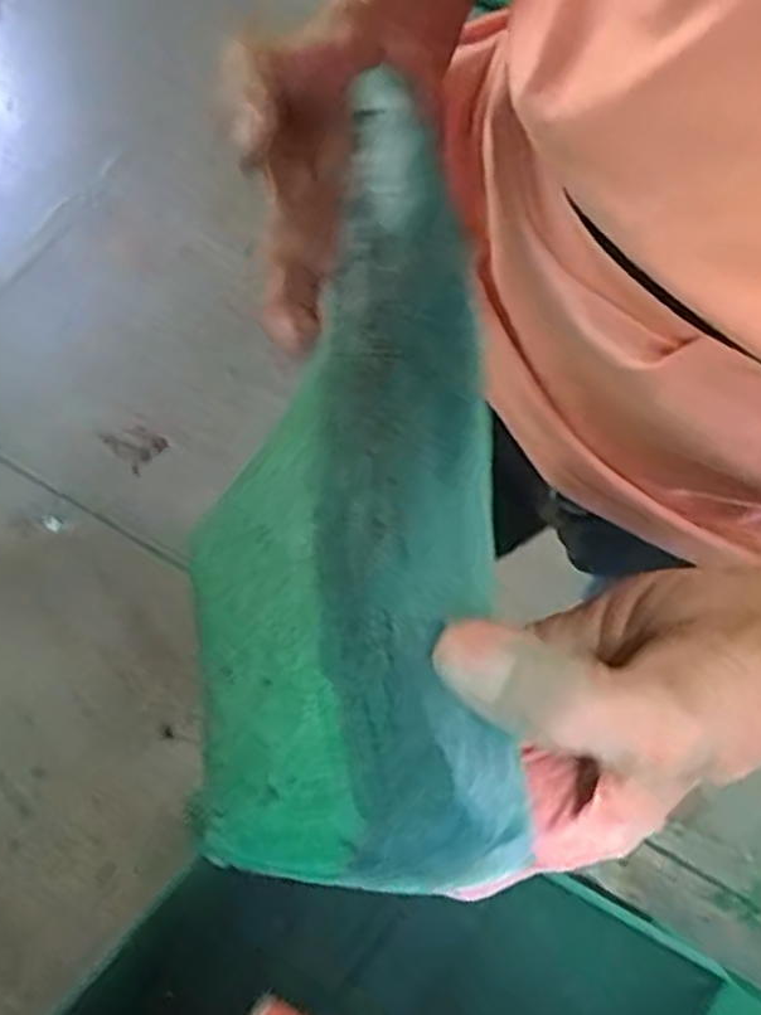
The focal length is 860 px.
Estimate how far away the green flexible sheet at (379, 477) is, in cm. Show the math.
Edges: (374, 68), (404, 891)
Actual span ≈ 23.9 cm
Apparent span = √((404 − 374)² + (891 − 68)²) = 824 px
Distance from the camera = focal length × actual span / apparent span = 860 × 23.9 / 824 = 24.9 cm
